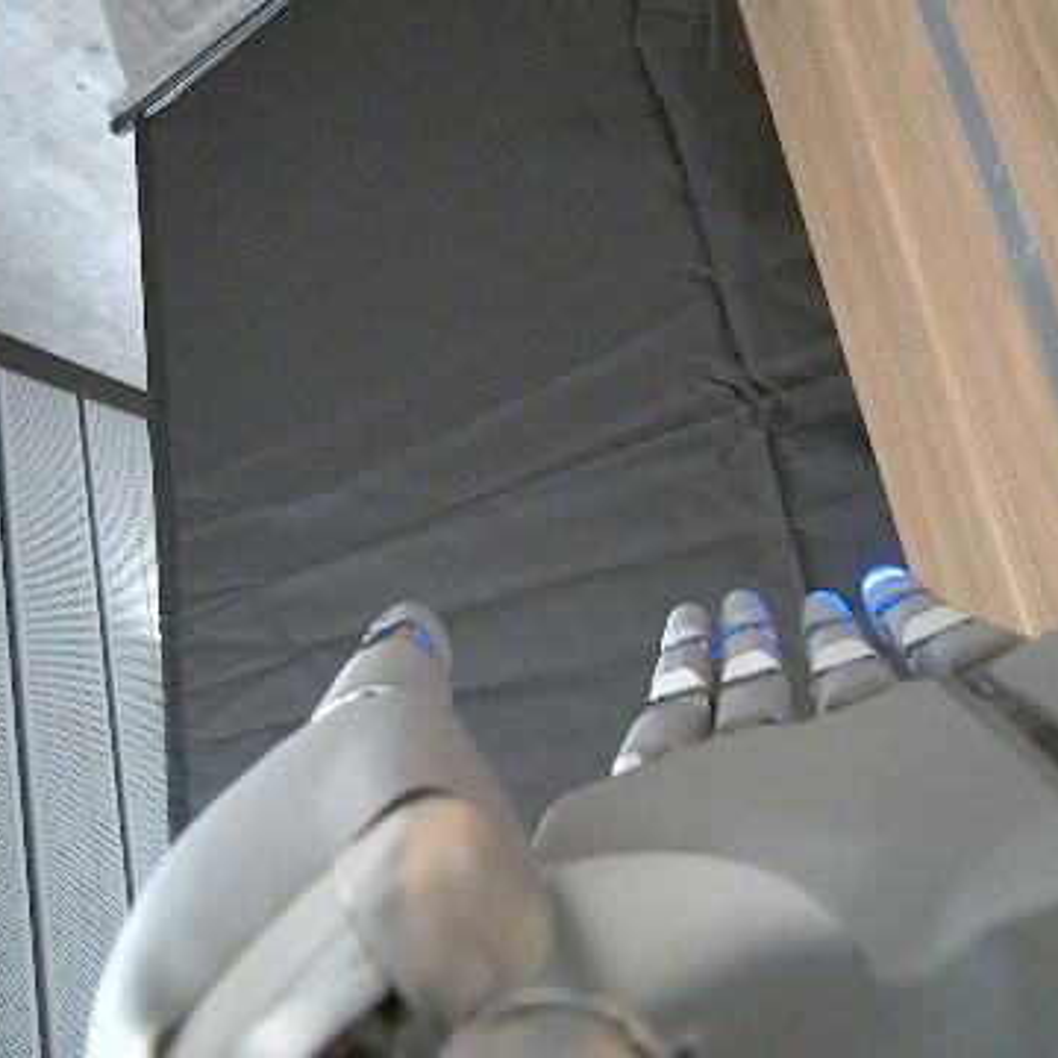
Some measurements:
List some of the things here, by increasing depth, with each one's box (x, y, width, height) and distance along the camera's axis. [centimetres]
black fabric curtain: [138, 0, 761, 820]; 71.7 cm
gray perforated panel: [85, 403, 85, 485]; 169.0 cm

